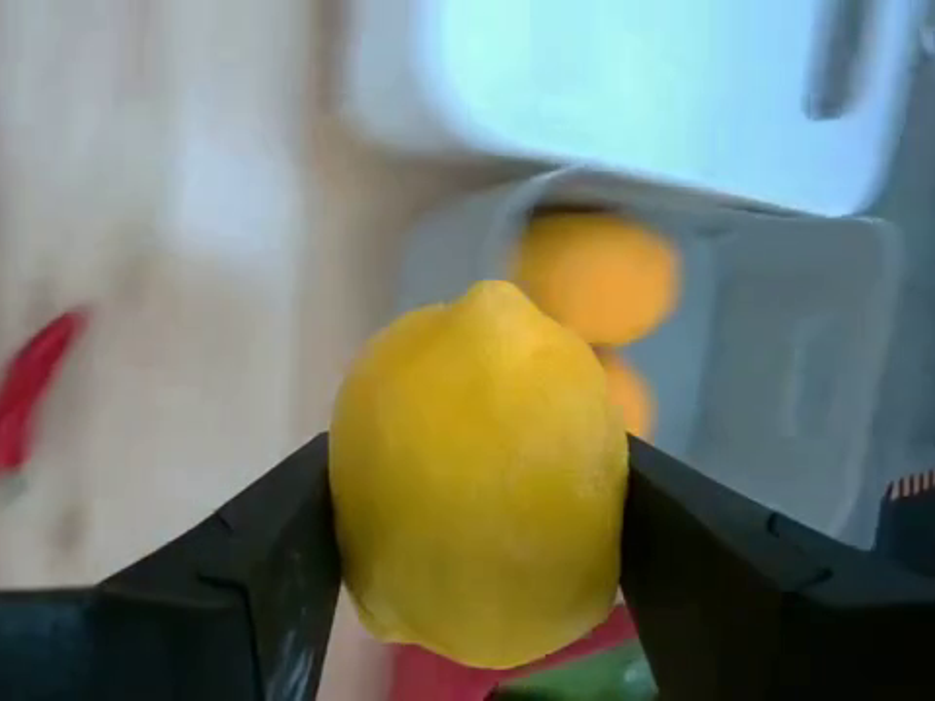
**If a ripple spread out evenly in all directions from the camera, which object would it pass second, the yellow lemon at column 476, row 470 or the orange fruit at column 597, row 265?**
the orange fruit

**Would a depth camera at this viewpoint give the yellow lemon at column 476, row 470 a greater depth reading than the orange fruit at column 597, row 265?**
no

